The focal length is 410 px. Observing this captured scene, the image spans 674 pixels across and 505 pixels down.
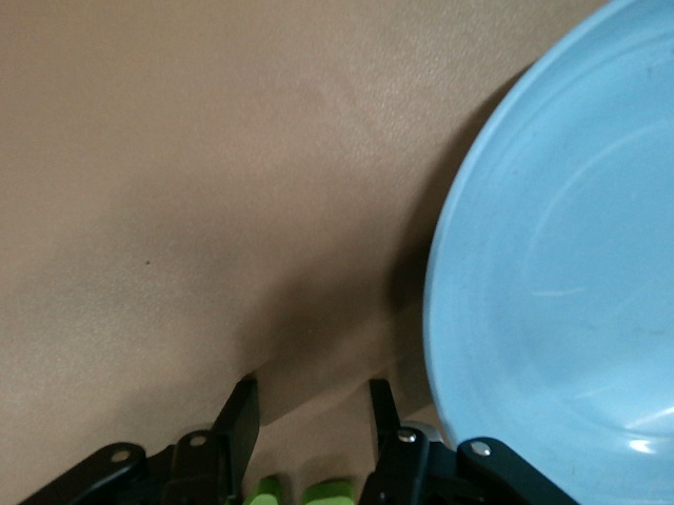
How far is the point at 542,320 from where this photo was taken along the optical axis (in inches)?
5.71

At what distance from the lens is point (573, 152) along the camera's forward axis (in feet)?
0.438

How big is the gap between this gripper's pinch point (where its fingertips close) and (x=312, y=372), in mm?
18

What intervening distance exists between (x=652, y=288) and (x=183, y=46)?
18.1cm

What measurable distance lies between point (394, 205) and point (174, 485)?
0.102m

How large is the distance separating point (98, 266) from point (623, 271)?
18.7 cm

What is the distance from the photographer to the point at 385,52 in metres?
0.132

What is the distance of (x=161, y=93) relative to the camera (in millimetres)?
135

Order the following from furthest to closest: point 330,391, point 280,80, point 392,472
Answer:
point 330,391 > point 280,80 > point 392,472

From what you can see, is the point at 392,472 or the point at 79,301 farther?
the point at 79,301

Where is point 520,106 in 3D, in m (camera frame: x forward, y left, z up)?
(0.116, -0.052, 0.042)

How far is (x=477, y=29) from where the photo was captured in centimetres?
13.1

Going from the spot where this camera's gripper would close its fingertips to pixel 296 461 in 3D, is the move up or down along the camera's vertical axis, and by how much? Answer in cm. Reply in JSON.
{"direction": "down", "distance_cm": 2.2}

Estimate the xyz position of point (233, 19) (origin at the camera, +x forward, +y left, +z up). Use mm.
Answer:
(131, 34, 76)

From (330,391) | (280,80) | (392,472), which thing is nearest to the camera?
(392,472)

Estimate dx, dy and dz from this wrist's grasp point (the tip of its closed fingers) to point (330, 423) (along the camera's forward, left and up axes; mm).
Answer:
(-7, -7, -6)

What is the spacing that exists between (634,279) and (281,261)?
125 millimetres

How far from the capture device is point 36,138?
13.8 cm

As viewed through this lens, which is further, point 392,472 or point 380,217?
point 380,217

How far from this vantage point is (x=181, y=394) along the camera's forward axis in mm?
155

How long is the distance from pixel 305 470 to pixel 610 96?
17.3 cm

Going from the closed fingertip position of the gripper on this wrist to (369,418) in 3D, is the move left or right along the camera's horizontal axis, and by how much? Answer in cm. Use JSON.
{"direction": "right", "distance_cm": 2.2}

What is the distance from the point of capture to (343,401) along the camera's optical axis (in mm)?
155

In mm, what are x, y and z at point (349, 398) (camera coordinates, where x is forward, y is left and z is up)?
(155, -4, -55)

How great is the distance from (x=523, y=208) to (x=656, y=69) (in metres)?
0.058

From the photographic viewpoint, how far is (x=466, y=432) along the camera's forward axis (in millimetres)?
132
